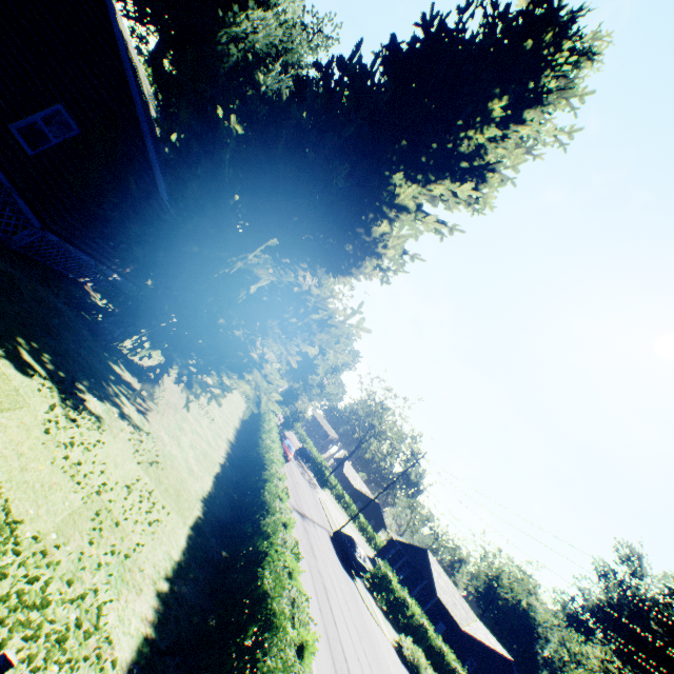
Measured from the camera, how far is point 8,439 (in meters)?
5.34

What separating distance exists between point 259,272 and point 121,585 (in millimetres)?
7406

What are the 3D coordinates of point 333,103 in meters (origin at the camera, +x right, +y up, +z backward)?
(-0.12, 7.55, -10.91)

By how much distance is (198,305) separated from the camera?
952cm

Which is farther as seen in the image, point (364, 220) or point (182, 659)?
point (364, 220)

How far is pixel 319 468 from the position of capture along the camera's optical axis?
197 ft

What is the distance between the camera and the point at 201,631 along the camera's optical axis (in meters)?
6.46

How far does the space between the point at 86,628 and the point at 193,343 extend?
6.80 meters

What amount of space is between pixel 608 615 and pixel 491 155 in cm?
6078

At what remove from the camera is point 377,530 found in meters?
74.2

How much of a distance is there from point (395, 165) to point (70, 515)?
11.6 metres

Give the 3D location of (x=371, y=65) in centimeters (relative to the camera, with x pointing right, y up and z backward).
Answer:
(112, 890, -1105)

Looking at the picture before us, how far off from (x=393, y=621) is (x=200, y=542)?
1168 inches

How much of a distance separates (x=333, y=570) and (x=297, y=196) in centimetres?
2137

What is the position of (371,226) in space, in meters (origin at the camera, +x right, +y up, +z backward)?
(1.28, 4.11, -12.59)

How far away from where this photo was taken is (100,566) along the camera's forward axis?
17.3 ft

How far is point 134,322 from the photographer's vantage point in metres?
11.7

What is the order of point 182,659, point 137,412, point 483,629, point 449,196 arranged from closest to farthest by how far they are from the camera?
1. point 182,659
2. point 137,412
3. point 449,196
4. point 483,629

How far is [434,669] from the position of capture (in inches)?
1143

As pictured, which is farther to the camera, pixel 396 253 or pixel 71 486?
pixel 396 253

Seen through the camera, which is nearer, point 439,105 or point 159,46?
point 439,105

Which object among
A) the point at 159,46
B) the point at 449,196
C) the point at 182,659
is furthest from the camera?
the point at 159,46

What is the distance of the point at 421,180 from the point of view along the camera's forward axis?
11.9 metres
